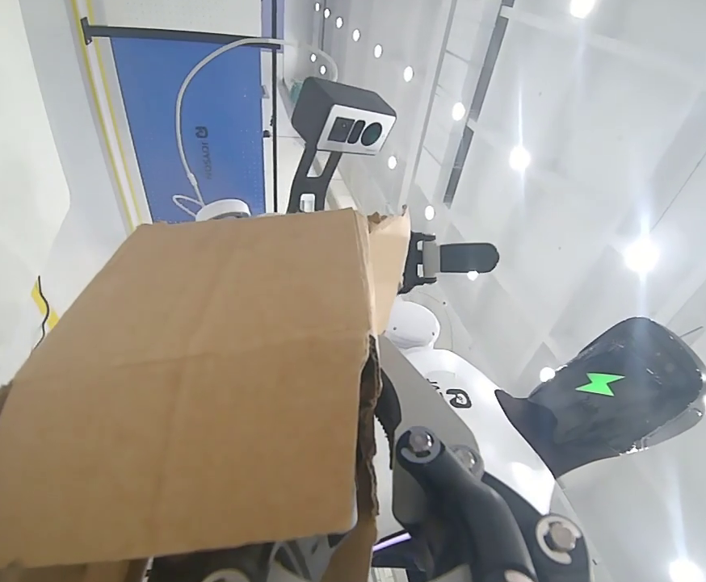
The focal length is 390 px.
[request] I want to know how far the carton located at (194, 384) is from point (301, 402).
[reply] 22 millimeters
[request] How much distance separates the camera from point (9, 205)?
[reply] 477 millimeters
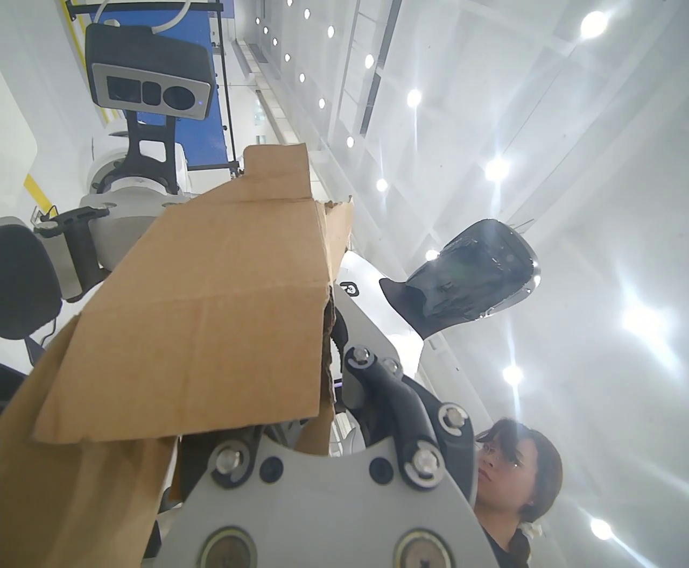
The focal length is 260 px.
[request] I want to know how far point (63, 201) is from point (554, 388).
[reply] 5540 millimeters
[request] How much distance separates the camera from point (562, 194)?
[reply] 3142 millimeters
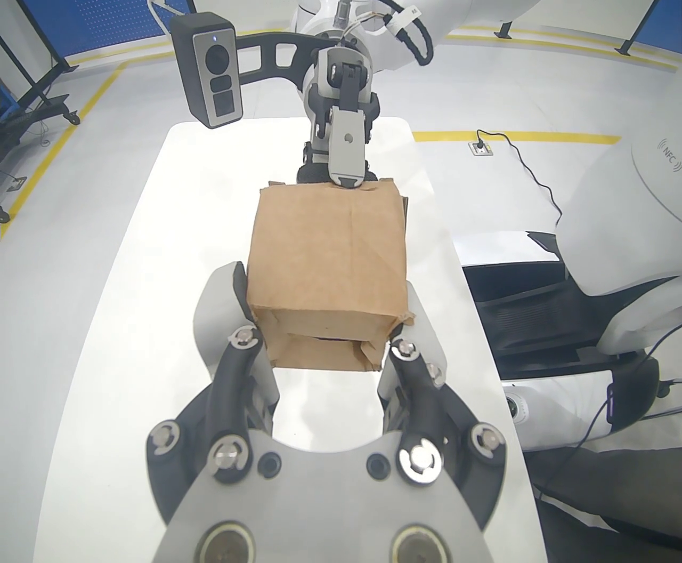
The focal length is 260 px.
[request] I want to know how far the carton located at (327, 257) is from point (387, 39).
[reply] 245 millimeters
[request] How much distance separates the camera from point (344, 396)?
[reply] 329 millimeters
